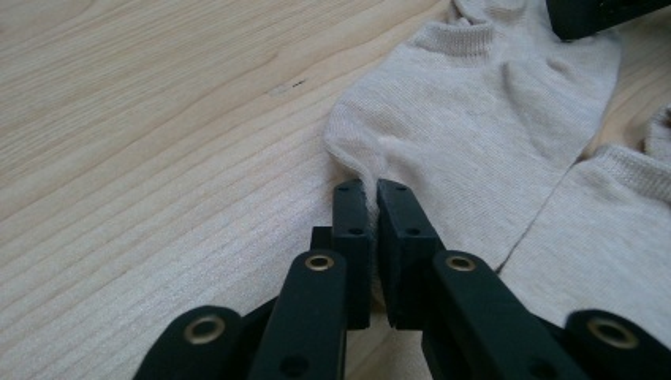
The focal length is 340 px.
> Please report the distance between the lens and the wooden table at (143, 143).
13 centimetres.
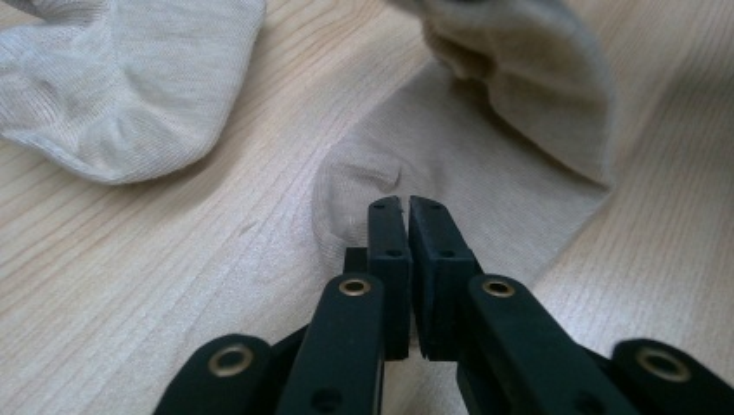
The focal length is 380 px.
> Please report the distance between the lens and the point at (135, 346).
10 centimetres.
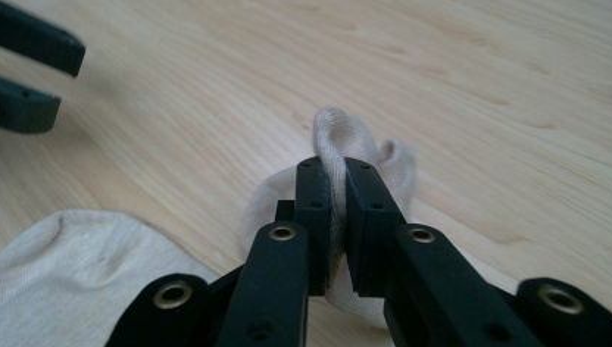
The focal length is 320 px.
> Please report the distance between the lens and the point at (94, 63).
23 centimetres.
